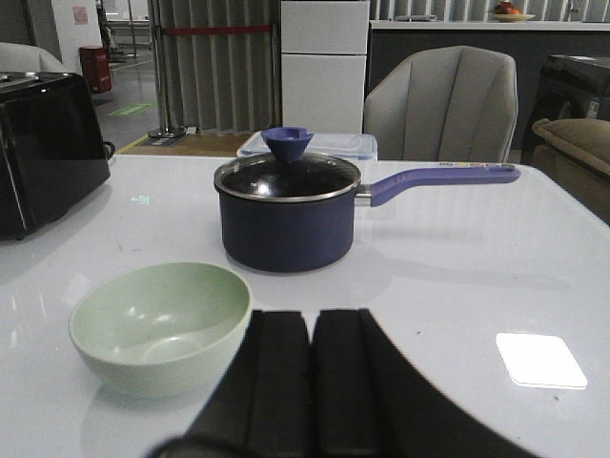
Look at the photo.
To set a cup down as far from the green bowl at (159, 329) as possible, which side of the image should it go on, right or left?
Right
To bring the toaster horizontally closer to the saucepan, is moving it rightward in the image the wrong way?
No
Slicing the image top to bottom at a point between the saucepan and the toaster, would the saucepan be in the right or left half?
Right
